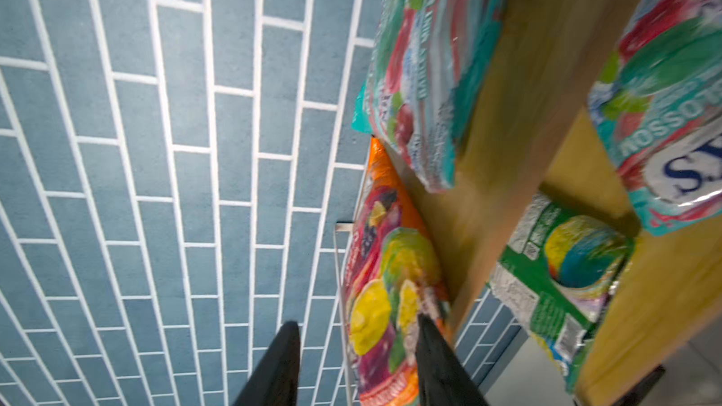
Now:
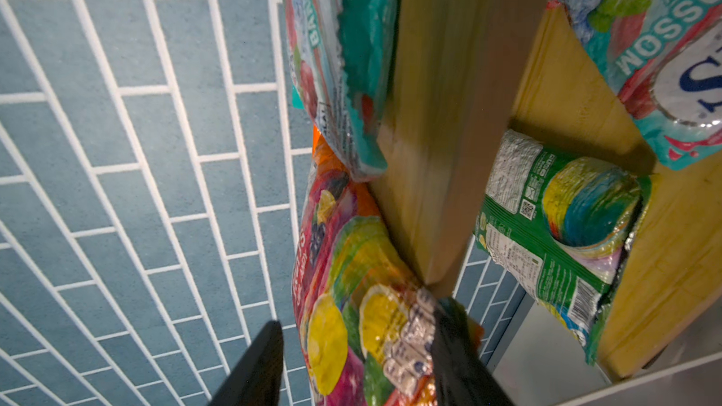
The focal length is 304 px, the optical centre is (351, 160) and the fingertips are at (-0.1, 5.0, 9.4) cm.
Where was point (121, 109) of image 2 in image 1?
[211, 102]
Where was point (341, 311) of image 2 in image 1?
[388, 294]
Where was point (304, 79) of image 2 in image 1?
[402, 115]
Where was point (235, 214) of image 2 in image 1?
[273, 208]
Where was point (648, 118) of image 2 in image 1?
[637, 191]
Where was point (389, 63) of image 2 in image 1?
[468, 120]
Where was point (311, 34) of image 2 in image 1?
[420, 90]
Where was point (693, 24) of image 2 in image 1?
[676, 129]
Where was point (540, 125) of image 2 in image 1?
[550, 183]
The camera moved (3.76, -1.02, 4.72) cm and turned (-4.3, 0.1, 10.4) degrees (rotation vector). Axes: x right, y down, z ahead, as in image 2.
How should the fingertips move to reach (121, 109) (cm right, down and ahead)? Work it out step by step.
Same point in image 1: (211, 102)
Lens distortion: small
Without the rotation = (211, 102) rotated by (4.3, -0.1, -10.4) degrees = (198, 105)
Shift in x = 198 − 121 = 77 px
Pixels from centre = 198 − 351 = -153 px
Depth = (focal length × move right − pixels from centre × move ahead) / shift = (304 × 3.76 − (-153) × 4.72) / 77 = (1143.04 − (-722.16)) / 77 = 1865.2 / 77 = 24.2 cm
Right of the camera ≈ -18.4 cm
Down from the camera ≈ -3.8 cm
From the fingertips = (right, down, depth) − fingertips = (-18.4, -3.8, 24.2) − (-0.1, 5.0, 9.4) = (-18.3, -8.8, 14.8) cm
Would closing now pinch that exact spot? no
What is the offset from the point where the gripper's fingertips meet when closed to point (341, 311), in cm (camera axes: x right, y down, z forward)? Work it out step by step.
Same point in image 1: (388, 294)
Lens distortion: small
Without the rotation = (388, 294) rotated by (4.3, -0.1, -10.4) degrees = (407, 259)
Shift in x = 407 − 341 = 66 px
Pixels from centre = 407 − 351 = 56 px
Depth = (focal length × move right − pixels from centre × move ahead) / shift = (304 × 3.76 − 56 × 4.72) / 66 = (1143.04 − 264.32) / 66 = 878.72 / 66 = 13.3 cm
Right of the camera ≈ -0.5 cm
Down from the camera ≈ 6.2 cm
From the fingertips = (right, down, depth) − fingertips = (-0.5, 6.2, 13.3) − (-0.1, 5.0, 9.4) = (-0.4, 1.2, 3.9) cm
Would closing now pinch that exact spot? no
